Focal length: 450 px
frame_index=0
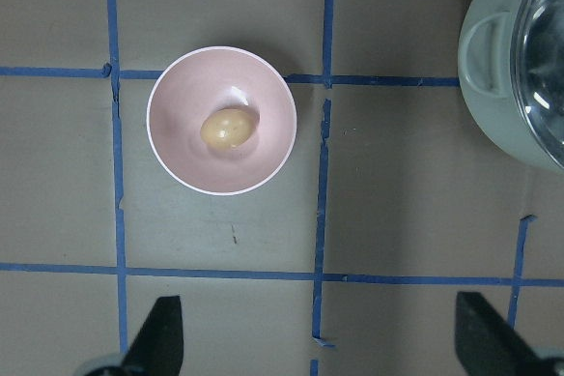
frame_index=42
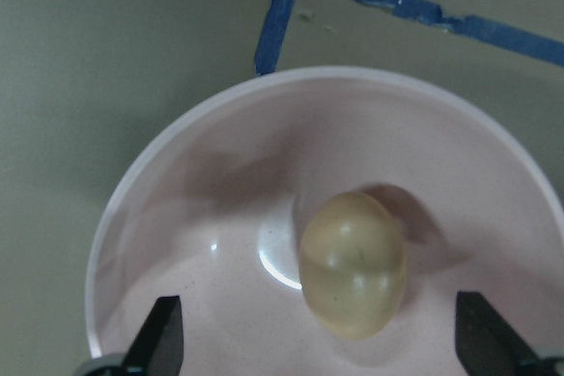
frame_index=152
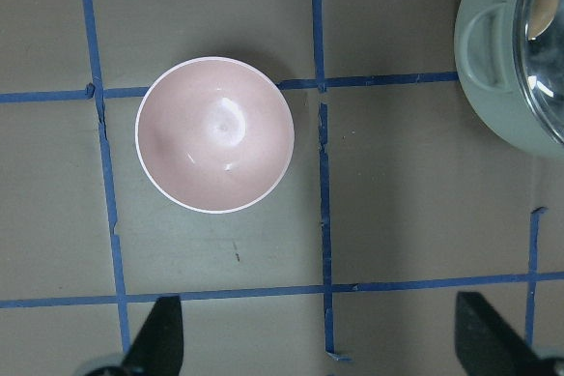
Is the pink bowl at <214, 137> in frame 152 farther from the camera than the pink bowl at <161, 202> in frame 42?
Yep
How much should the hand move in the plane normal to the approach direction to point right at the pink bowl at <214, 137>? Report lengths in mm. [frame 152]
84 millimeters to the left and 33 millimeters up
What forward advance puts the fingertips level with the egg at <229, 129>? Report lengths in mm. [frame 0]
315 millimeters
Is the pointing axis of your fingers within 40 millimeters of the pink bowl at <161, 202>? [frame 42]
Nope
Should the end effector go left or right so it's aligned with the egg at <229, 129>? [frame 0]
Left
